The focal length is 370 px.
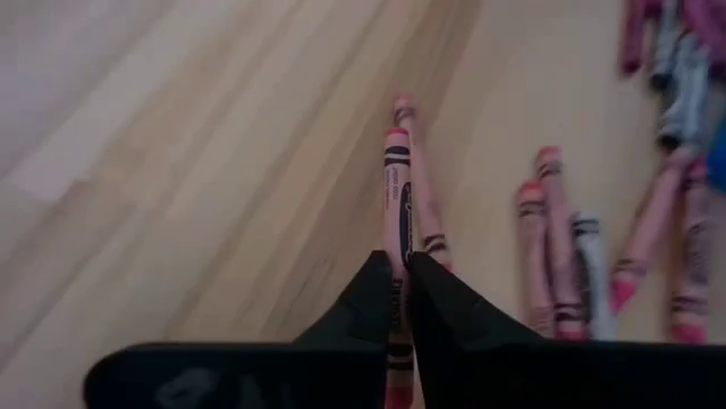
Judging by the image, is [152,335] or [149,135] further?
[149,135]

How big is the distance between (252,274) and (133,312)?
41 mm

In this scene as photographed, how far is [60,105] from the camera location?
6.06 inches

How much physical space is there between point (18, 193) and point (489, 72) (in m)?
0.210

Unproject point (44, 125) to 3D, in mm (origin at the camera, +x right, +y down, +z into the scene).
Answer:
(-132, -34, 149)

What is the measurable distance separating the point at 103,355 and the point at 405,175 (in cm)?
11.4

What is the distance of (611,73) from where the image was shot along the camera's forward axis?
196 millimetres

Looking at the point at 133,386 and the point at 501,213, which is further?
the point at 501,213

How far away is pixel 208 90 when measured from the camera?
16.5cm

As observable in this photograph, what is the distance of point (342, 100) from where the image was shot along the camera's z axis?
17.0 cm

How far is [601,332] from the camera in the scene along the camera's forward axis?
13.5 centimetres

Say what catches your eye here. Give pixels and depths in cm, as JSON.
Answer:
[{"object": "red crayon", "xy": [396, 188], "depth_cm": 11.7}]

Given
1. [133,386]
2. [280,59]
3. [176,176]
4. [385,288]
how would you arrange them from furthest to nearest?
[280,59]
[176,176]
[385,288]
[133,386]

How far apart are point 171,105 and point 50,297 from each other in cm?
8.6

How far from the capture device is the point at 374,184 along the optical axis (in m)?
0.154

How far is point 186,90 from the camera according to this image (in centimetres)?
16.3

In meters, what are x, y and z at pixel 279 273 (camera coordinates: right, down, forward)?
(-0.031, 0.024, 0.135)

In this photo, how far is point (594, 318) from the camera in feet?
0.449
